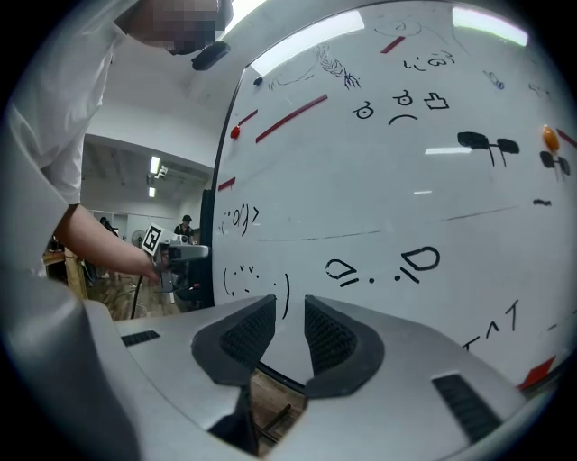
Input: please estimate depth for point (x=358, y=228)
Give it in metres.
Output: 0.109 metres from the camera.
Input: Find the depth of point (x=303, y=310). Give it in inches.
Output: Somewhere near 5.2 inches.
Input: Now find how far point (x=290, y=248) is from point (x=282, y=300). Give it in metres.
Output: Roughly 0.063 metres in a straight line.
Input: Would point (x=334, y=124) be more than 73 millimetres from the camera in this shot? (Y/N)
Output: Y
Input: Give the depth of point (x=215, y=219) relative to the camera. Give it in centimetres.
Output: 25.8 centimetres, roughly.
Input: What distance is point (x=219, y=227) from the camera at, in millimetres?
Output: Roughly 247 millimetres.
